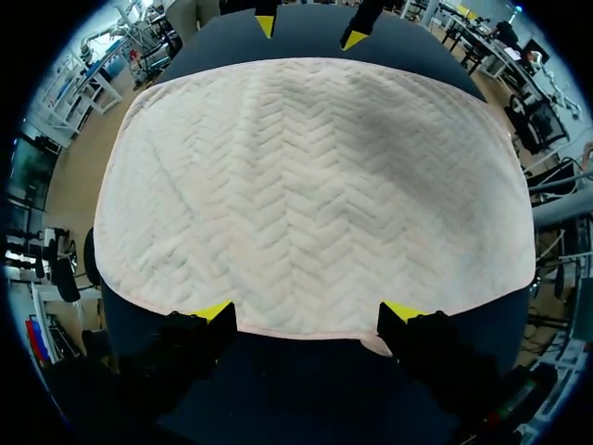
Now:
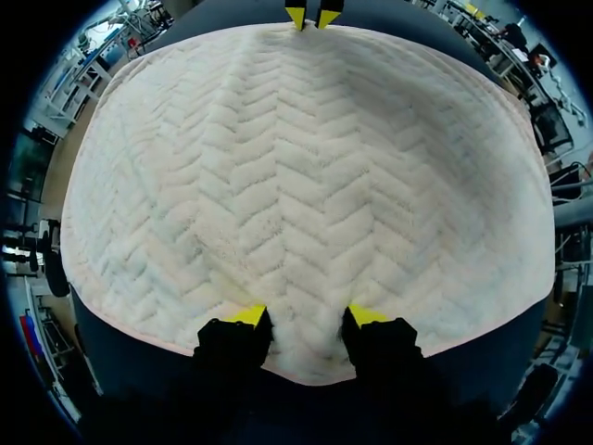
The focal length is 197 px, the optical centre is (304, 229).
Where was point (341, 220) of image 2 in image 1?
[326, 224]
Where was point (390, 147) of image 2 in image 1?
[362, 172]
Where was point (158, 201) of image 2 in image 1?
[198, 214]
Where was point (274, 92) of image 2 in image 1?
[279, 133]
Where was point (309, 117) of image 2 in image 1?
[305, 153]
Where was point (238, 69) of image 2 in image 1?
[250, 114]
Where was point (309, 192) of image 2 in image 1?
[305, 207]
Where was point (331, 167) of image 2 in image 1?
[319, 190]
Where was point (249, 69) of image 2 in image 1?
[259, 112]
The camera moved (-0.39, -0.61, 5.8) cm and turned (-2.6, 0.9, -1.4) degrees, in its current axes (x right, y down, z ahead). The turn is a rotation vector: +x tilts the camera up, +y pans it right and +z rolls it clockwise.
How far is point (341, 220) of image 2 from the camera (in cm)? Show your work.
Match in image 1: (326, 224)
Lens distortion: small
With the camera's turn undone = (326, 224) rotated by (2.6, -0.9, 1.4) degrees = (323, 216)
Parallax in x = 323 - 341 = -18 px
Pixels from centre = 323 - 304 = 19 px
Depth = (focal length × move right - pixels from centre × move ahead) / parallax = (197 × (-0.39) - 19 × 5.8) / (-18) = (-76.83 - 110.2) / (-18) = -187.03 / (-18) = 10.4 cm
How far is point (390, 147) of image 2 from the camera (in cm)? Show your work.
Match in image 1: (362, 172)
Lens distortion: too large to triangulate
Estimated depth ≈ 11.1 cm
